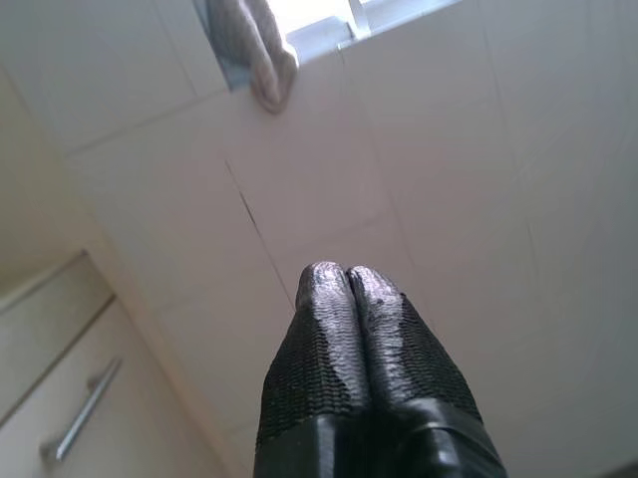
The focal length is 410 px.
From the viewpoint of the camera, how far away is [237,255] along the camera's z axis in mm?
574

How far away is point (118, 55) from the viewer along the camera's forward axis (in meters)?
0.48

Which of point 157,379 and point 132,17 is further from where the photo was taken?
point 157,379

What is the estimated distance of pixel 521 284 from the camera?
2.190ft

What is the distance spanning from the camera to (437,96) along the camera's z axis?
0.56 m

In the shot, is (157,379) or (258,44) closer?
(258,44)

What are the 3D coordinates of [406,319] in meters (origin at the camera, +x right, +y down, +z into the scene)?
(0.014, 0.014, 0.068)

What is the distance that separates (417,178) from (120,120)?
402mm

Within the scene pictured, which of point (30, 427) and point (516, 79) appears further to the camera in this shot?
point (516, 79)

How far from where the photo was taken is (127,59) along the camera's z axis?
487 millimetres

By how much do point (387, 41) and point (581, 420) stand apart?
0.79 m

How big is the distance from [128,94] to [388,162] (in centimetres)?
34.8

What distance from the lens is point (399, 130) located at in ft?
1.83

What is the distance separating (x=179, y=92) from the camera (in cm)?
50.4

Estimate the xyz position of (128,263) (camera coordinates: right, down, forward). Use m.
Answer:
(-0.267, 0.036, 0.558)

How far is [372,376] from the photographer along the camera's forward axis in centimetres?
6.1

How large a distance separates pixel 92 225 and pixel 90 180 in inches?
2.37

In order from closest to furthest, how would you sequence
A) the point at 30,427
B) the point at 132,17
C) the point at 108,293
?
the point at 30,427, the point at 132,17, the point at 108,293

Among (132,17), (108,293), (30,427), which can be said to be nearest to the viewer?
(30,427)

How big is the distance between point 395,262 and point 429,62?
28.5cm

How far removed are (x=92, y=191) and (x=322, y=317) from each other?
55.3 cm

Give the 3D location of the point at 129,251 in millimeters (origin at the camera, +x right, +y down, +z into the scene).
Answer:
(-263, 19, 554)

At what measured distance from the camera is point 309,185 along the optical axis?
1.837 ft
